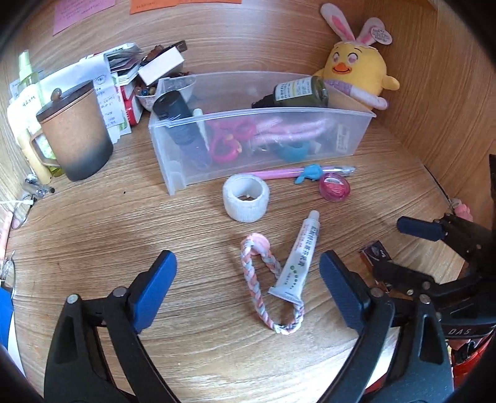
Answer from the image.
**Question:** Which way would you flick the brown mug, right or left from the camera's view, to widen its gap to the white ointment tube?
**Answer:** Left.

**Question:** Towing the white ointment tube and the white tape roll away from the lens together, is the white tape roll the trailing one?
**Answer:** No.

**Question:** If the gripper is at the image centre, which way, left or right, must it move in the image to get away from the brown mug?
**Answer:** Right.

